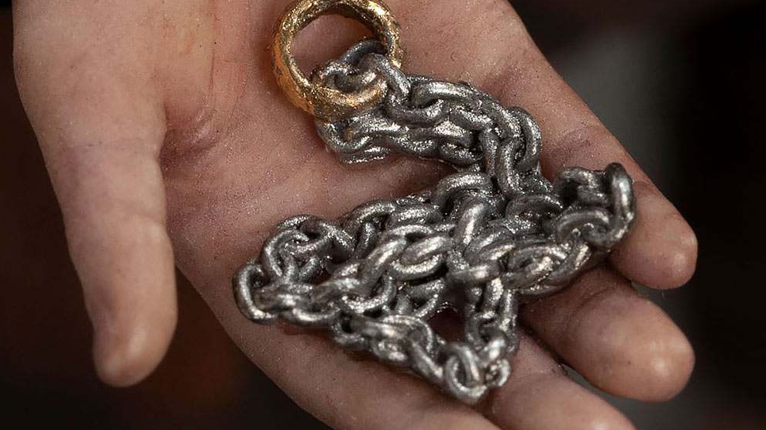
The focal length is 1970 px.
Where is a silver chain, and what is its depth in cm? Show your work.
Location: (436, 232)
Edge pixels: (238, 307), (618, 165)
Size in the image = √((618 − 238)² + (307 − 165)²) = 406 px
Real size ≈ 1.8 cm
Depth = focal length × real size ÷ size in the image = 1970 × 1.8 ÷ 406 = 8.7 cm
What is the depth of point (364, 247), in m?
0.086
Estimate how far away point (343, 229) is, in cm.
8.7
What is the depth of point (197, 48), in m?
0.085
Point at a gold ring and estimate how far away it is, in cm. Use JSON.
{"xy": [305, 16], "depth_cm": 9.0}
